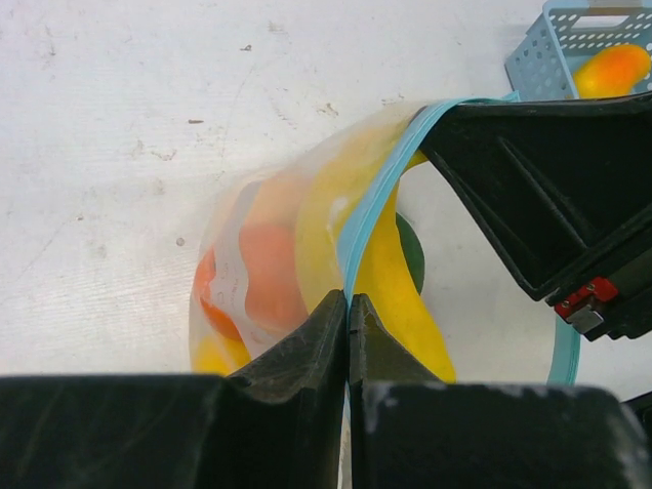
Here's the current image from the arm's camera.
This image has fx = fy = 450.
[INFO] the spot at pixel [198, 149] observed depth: 39.9 centimetres.
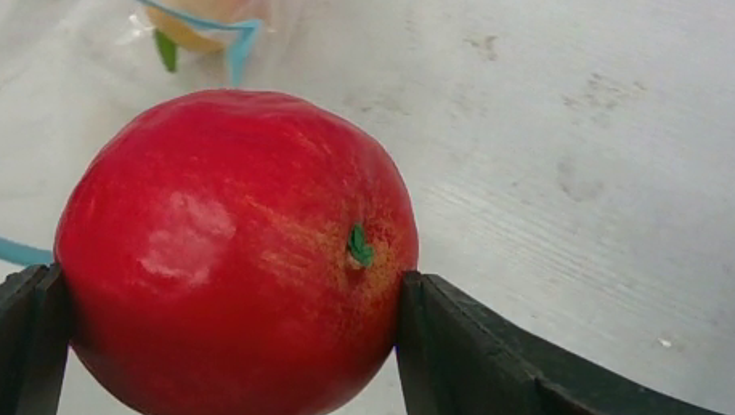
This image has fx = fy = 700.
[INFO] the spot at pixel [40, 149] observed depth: 47.9 centimetres.
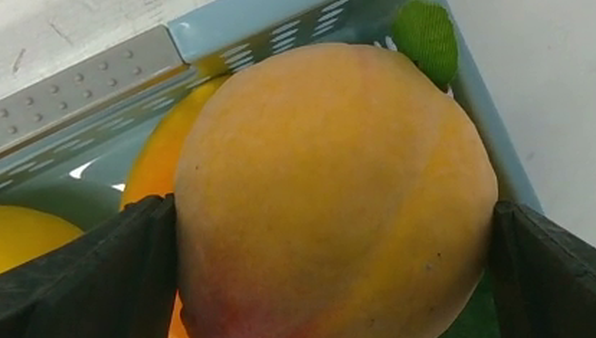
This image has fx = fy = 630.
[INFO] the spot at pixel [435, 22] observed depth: 13.3 centimetres.
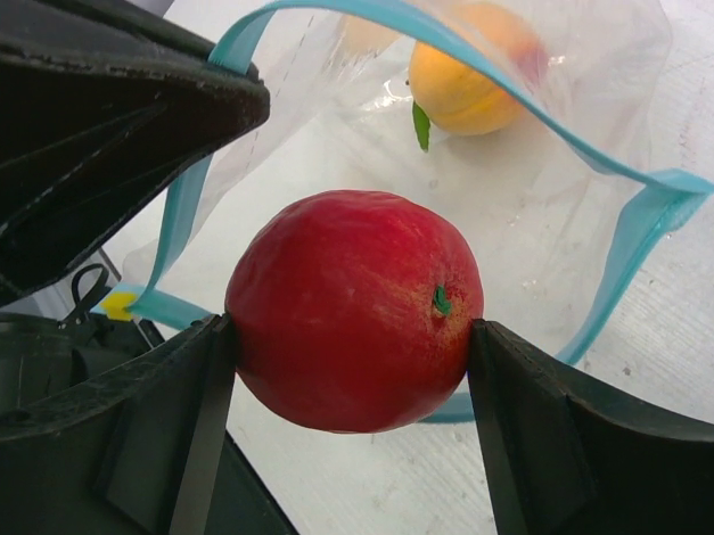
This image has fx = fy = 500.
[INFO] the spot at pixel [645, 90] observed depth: 29.5 centimetres.
